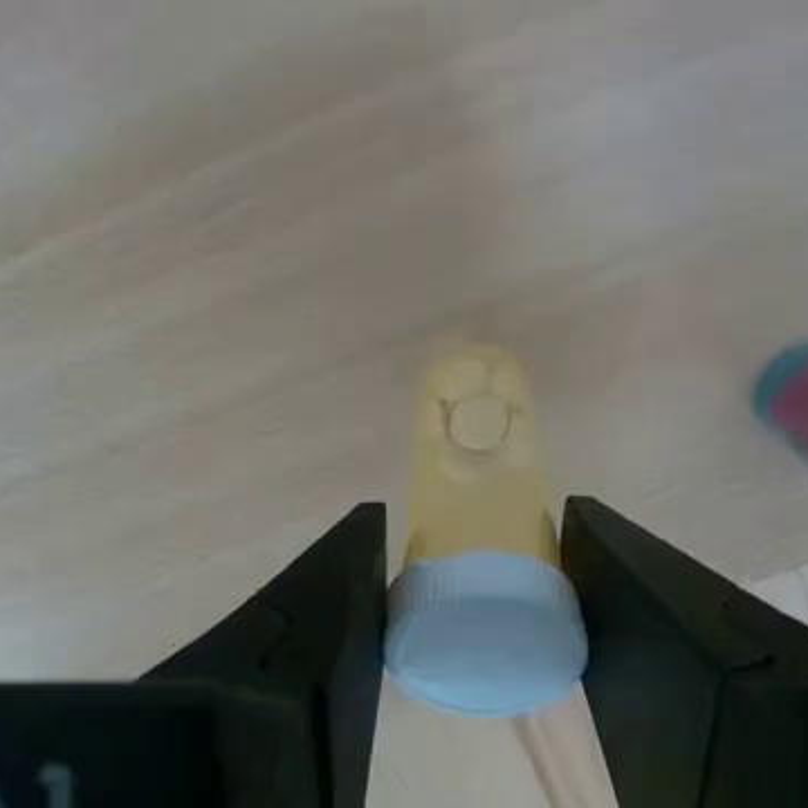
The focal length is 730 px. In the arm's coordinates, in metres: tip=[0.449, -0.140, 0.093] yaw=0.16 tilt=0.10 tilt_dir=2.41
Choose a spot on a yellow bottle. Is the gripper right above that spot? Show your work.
Yellow bottle: pixel (470, 481)
Spot straight below the gripper: (472, 528)
Gap right in the image ≈ -0.001 m
Gap up in the image ≈ 0.009 m
Image right, in the arm's axes = (cos(yaw), sin(yaw)) = (cos(0.16), sin(0.16)) = (0.987, 0.159)
Image up, in the arm's axes = (-sin(yaw), cos(yaw)) = (-0.159, 0.987)
Move = gap right * image right + gap up * image up = -0.001 * (0.987, 0.159) + 0.009 * (-0.159, 0.987) = (-0.002, 0.009) m
Target = tip + move = (0.449, -0.140) + (-0.002, 0.009) = (0.447, -0.131) m
Distance to move = sqrt((-0.002)^2 + 0.009^2) = 0.009 m
Lined up (within 0.02 m)? 0.009 < 0.02, so yes
